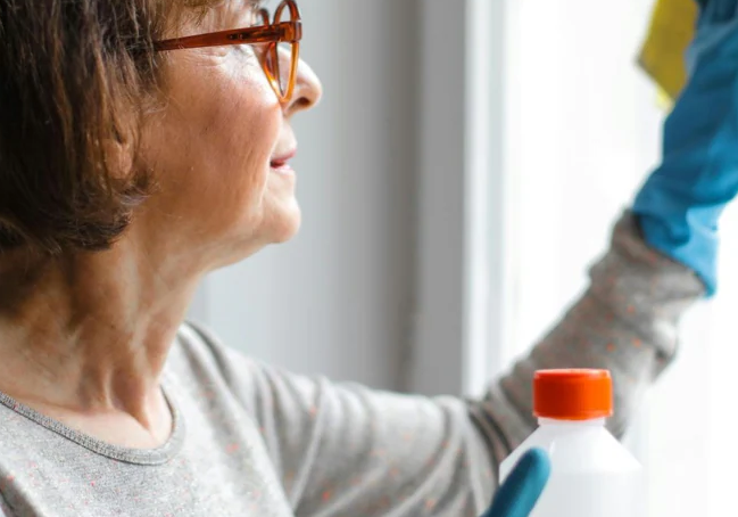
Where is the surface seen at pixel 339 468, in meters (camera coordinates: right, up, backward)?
(-0.03, -0.18, -1.03)

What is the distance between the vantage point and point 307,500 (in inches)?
41.1

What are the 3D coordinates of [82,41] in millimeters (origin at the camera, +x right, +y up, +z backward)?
(-183, 138, -752)

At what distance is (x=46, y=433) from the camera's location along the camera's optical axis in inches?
30.7

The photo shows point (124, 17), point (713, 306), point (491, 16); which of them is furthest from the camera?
point (491, 16)

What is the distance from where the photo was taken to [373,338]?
4.20ft

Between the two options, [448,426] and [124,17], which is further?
[448,426]

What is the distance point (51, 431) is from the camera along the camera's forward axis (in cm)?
78

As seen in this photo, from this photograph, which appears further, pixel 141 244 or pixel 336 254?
pixel 336 254

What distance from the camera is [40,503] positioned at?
725mm

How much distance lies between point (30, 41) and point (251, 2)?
0.19 meters

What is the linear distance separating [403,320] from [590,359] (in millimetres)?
366

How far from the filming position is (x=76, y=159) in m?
0.75

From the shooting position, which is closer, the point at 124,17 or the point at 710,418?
the point at 124,17

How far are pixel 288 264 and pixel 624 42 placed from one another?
41cm

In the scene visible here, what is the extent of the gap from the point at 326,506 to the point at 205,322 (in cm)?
28

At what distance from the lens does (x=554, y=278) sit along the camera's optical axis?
3.87 feet

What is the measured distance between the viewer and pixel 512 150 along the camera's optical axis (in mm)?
1206

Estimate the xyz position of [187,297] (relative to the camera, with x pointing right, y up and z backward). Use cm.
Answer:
(-14, -3, -89)

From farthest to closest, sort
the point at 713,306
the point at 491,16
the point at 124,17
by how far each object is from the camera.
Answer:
the point at 491,16 → the point at 713,306 → the point at 124,17

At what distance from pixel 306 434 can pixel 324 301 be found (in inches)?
10.6

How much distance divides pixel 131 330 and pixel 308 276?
0.42m

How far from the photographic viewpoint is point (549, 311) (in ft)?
3.90
